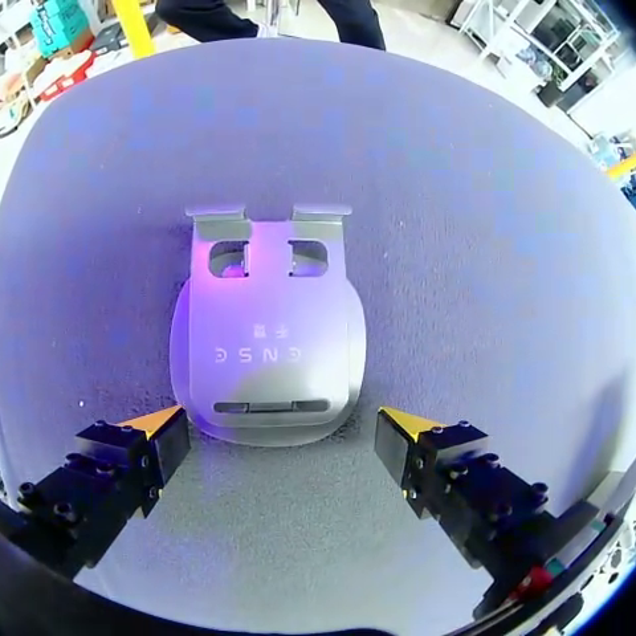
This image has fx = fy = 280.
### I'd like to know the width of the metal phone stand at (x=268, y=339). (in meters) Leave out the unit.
0.084

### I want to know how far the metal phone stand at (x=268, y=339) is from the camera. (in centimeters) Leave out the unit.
9.8

